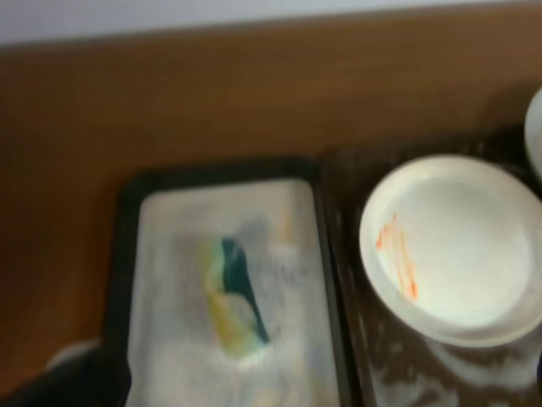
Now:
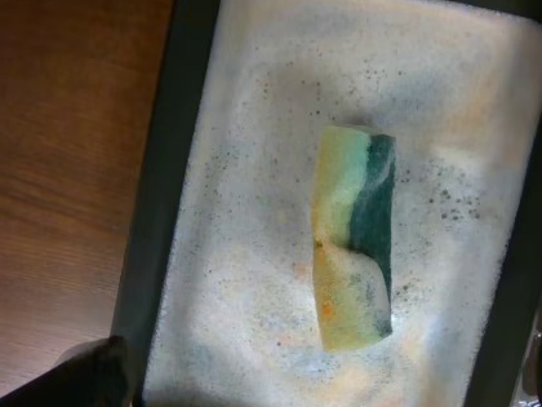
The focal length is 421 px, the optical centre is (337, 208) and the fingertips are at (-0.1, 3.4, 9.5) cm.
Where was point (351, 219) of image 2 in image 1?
[223, 277]
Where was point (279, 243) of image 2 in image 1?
[195, 329]
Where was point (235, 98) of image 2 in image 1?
[154, 258]
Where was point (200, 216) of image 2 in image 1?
[143, 330]
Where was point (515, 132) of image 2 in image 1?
[308, 227]
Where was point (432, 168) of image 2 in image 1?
[271, 257]
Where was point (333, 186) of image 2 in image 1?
[209, 266]
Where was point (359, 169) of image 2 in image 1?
[221, 255]
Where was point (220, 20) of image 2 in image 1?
[139, 224]
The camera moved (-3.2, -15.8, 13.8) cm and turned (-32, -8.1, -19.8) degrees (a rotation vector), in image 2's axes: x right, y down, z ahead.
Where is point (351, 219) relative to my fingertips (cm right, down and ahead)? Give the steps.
Match in image 1: (223, 277)
Lens distortion: small
Corrected for the turn = (223, 277) rotated by (32, 8.1, 19.8) degrees = (303, 1)
Parallax in y = 1 - 219 = -218 px
Pixels from centre = 1 - 208 = -207 px
Depth = (focal length * move down - pixels from centre * move ahead) / parallax = (421 * (-15.8) - (-207) * 13.8) / (-218) = (-6651.8 - (-2856.6)) / (-218) = -3795.2 / (-218) = 17.4 cm
Right of the camera = (x - centre x) * depth / focal length = (351 - 337) * 17.4 / 421 = 0.6 cm
Down from the camera = (y - centre y) * depth / focal length = (219 - 208) * 17.4 / 421 = 0.5 cm
Offset = (right, down, depth) - fingertips = (0.6, 0.5, 17.4) - (-0.1, 3.4, 9.5) = (0.7, -2.9, 7.9) cm
Between the fingers? no
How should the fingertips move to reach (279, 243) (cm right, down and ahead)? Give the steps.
Match in image 1: (195, 329)
Lens distortion: small
Corrected for the turn = (195, 329) rotated by (32, 8.1, 19.8) degrees = (265, 46)
Parallax in y = 46 - 243 = -197 px
Pixels from centre = 46 - 208 = -162 px
Depth = (focal length * move down - pixels from centre * move ahead) / parallax = (421 * (-15.8) - (-162) * 13.8) / (-197) = (-6651.8 - (-2235.6)) / (-197) = -4416.2 / (-197) = 22.4 cm
Right of the camera = (x - centre x) * depth / focal length = (279 - 337) * 22.4 / 421 = -3.1 cm
Down from the camera = (y - centre y) * depth / focal length = (243 - 208) * 22.4 / 421 = 1.9 cm
Offset = (right, down, depth) - fingertips = (-3.1, 1.9, 22.4) - (-0.1, 3.4, 9.5) = (-3.0, -1.5, 12.9) cm
Between the fingers? no
